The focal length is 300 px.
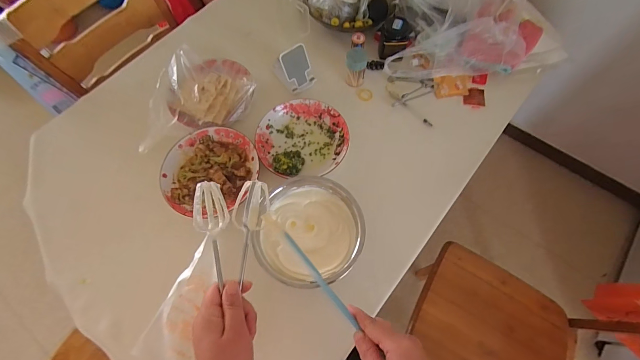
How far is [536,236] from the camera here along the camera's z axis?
1206 millimetres

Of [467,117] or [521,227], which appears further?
[521,227]

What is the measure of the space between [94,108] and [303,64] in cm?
49.1

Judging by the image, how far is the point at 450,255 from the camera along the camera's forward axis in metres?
0.852

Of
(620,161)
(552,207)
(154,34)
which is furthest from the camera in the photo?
(620,161)

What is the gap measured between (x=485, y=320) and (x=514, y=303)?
9.2 cm

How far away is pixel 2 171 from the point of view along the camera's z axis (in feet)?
5.153

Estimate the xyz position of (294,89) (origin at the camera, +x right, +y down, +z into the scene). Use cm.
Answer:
(-5.9, -21.2, 71.4)

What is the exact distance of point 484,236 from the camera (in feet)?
4.045

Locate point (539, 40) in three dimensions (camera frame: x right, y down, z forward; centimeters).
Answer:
(51.2, -32.6, 70.9)

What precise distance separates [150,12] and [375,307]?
39.43 inches

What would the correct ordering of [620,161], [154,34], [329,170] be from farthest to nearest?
1. [620,161]
2. [154,34]
3. [329,170]

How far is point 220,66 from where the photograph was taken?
73.0 centimetres

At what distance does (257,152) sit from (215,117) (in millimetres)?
127

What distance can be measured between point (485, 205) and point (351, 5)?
93.4 cm

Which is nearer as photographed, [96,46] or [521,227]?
[96,46]

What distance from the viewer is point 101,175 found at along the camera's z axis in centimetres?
63.6

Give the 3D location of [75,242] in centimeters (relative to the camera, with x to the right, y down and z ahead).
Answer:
(-47.2, 12.1, 58.5)

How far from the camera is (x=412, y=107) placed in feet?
2.302

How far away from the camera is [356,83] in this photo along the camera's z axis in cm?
71.9

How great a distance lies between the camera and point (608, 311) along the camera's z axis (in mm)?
722

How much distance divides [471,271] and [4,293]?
186.6cm

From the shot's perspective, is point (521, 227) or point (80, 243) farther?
point (521, 227)
